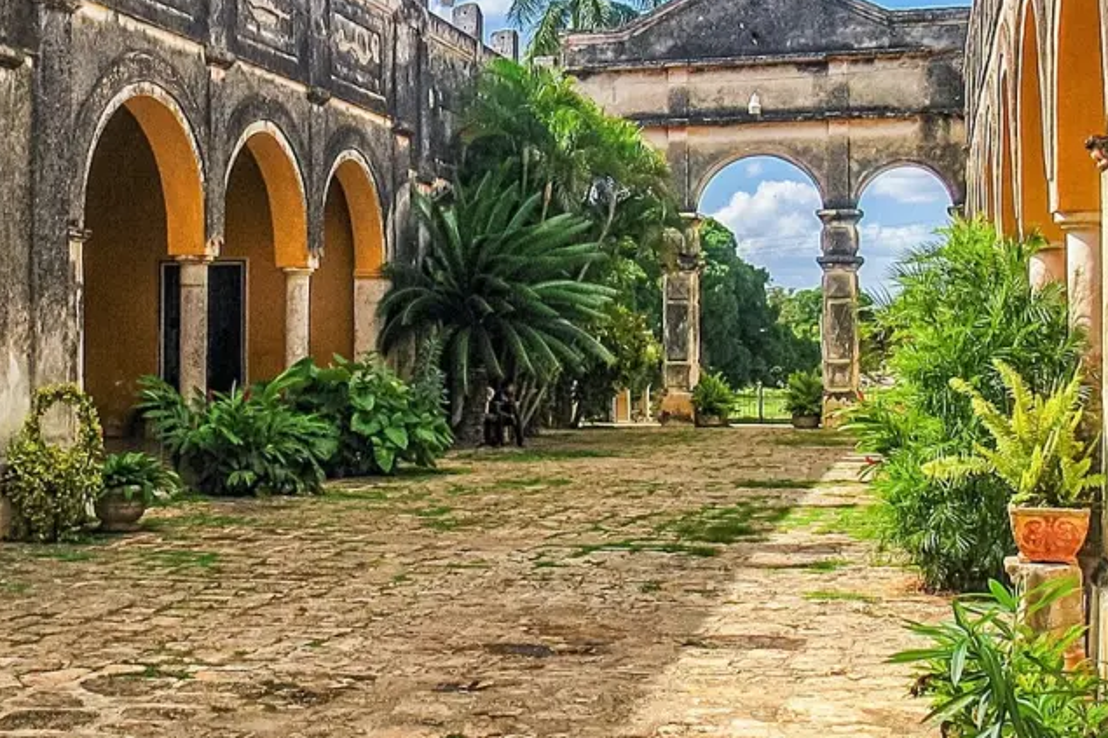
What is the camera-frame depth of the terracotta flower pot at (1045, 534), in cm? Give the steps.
Edges: (1009, 523), (1090, 523)
True size parallel to the image plane ≈ 29.9 cm
Size in pixels = 1090 - 1009 = 81 px
Focal length ≈ 1720 px
Depth = focal length * true size / size in pixels = 1720 * 29.9 / 81 = 634.9 cm
